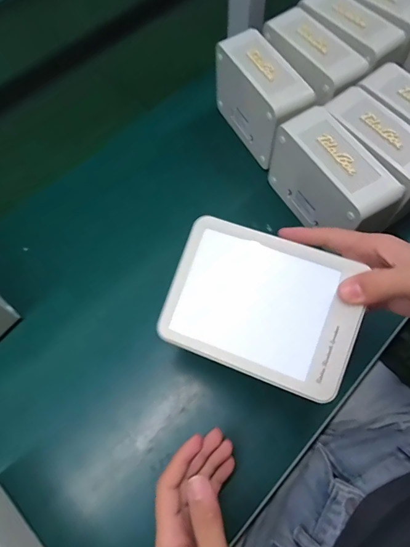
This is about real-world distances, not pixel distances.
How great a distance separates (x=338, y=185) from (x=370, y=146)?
0.203ft

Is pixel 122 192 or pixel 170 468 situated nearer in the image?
pixel 170 468

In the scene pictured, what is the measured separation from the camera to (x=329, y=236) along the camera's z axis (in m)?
0.30

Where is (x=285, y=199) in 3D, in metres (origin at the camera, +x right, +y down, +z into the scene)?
(0.103, -0.094, 0.453)

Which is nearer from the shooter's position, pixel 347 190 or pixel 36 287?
pixel 347 190

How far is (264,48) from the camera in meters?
0.42

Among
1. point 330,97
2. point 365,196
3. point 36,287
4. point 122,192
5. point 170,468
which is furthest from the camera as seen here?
point 122,192

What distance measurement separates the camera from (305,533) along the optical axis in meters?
0.36

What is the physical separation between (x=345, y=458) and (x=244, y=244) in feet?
0.93

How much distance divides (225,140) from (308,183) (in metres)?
0.18

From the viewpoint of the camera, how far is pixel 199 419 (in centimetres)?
35.9

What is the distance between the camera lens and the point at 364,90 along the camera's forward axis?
397 millimetres

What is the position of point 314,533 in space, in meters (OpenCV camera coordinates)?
(0.108, 0.256, 0.350)

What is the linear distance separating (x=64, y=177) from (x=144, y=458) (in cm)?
41.0

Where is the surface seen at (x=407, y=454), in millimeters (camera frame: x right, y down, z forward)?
(218, 195, 383)

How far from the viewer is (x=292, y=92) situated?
0.40 m

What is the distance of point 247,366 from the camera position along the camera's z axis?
0.26 m

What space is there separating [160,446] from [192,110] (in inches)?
17.33

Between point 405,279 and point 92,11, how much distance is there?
0.85 meters

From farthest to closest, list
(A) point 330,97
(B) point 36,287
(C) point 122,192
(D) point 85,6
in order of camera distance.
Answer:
(D) point 85,6 > (C) point 122,192 > (B) point 36,287 > (A) point 330,97

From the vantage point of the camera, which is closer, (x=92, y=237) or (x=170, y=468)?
(x=170, y=468)

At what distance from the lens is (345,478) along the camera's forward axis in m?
0.37

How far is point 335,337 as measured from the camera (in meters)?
0.25
